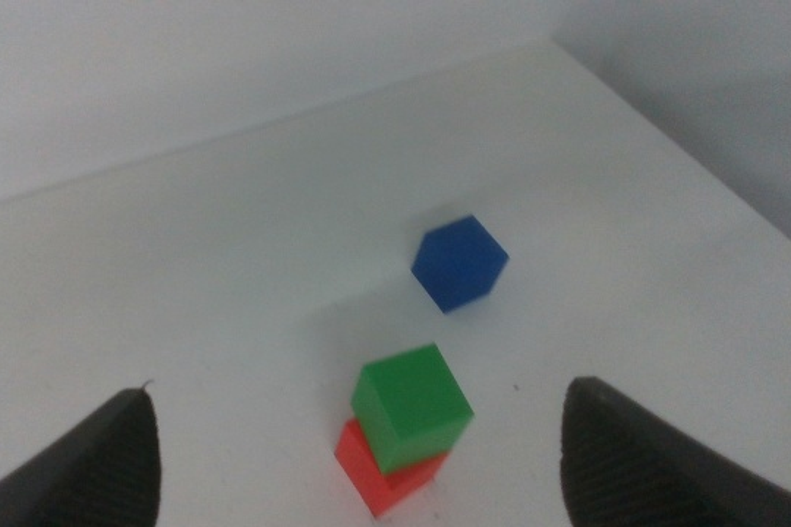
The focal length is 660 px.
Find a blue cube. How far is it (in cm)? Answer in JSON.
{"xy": [462, 258], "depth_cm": 53.7}
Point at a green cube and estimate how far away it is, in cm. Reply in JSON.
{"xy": [413, 412], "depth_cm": 38.5}
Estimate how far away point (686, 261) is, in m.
0.628
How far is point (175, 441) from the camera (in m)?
0.470
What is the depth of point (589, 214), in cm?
66.2
